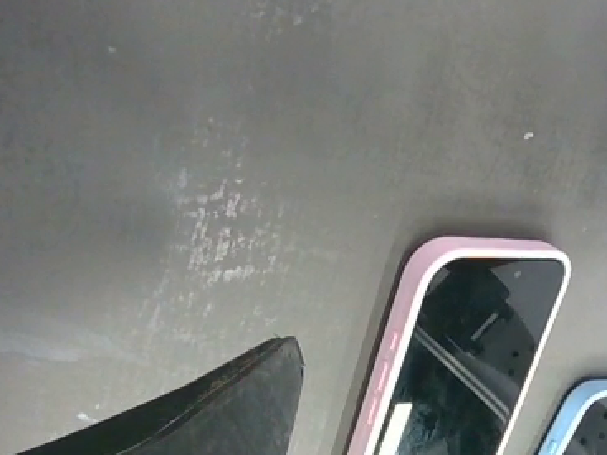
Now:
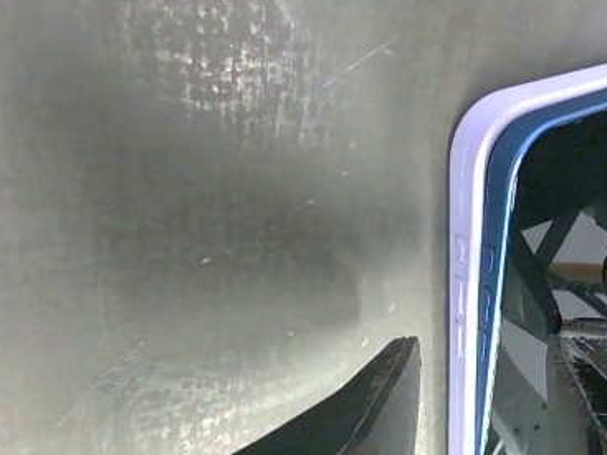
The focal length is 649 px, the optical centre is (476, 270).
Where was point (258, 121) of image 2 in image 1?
out of view
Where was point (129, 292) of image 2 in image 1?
out of view
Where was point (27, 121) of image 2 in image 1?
out of view
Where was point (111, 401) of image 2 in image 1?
out of view
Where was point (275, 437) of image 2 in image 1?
on the gripper
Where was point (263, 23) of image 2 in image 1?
out of view
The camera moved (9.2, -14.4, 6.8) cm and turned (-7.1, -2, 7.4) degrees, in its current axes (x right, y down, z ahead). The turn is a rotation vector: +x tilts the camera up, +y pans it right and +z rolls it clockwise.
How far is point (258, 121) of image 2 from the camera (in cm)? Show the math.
Match in image 1: out of view, so can't triangulate
Estimated depth ~ 11.7 cm
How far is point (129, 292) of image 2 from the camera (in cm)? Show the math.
Match in image 1: out of view, so can't triangulate
Estimated depth ~ 11.5 cm
